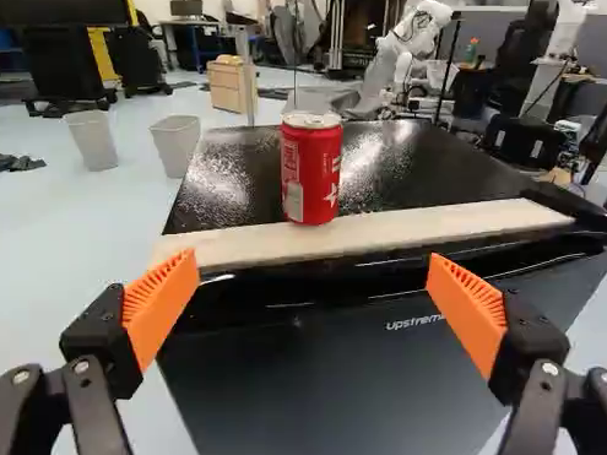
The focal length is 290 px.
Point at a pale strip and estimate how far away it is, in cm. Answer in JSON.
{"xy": [402, 228], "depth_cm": 29.9}
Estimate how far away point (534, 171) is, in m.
1.402
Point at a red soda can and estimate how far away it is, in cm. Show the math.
Pixel: (312, 171)
Endpoints: (281, 167), (340, 167)
Size in pixels = 340 − 281 = 59 px
Physical size ≈ 5.5 cm
Depth = focal length × physical size / size in pixels = 290 × 5.5 / 59 = 27.0 cm
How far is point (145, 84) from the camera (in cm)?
426.3
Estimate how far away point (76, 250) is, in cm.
139.7
